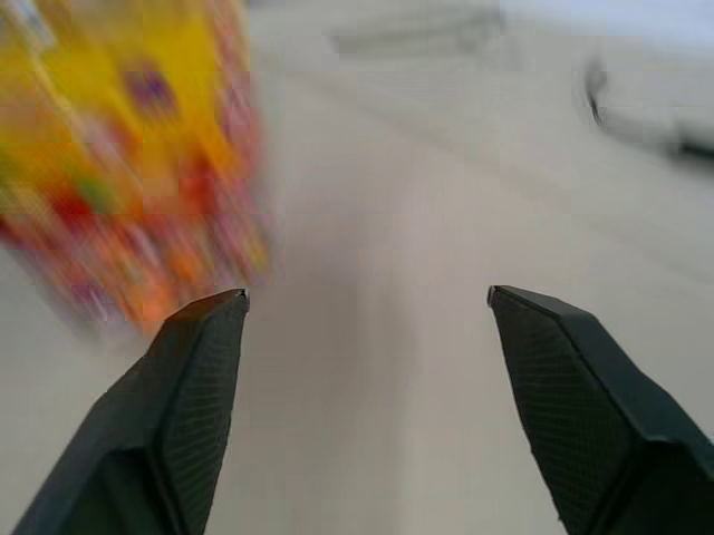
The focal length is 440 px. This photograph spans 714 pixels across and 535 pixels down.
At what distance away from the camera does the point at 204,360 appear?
71 mm

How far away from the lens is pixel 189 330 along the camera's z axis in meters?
0.073

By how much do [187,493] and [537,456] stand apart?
0.060 metres

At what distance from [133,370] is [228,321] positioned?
0.023 metres

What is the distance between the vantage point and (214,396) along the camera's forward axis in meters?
0.076

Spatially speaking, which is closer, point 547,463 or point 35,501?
point 35,501

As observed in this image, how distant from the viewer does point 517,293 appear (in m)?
0.092

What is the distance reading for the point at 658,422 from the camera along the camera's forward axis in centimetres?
5.8

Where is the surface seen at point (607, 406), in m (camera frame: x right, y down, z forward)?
(0.036, 0.020, 0.061)

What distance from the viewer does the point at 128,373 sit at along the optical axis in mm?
65

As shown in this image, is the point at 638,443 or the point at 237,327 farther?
the point at 237,327

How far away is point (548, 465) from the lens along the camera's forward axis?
0.246 ft

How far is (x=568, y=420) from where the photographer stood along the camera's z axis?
0.069m

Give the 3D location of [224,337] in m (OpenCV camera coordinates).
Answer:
(-0.024, 0.013, 0.083)

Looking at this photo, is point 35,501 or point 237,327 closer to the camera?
point 35,501

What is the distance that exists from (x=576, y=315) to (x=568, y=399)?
0.049ft

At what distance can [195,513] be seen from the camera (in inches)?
2.64

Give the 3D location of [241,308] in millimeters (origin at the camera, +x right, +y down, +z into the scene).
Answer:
(-24, 9, 96)
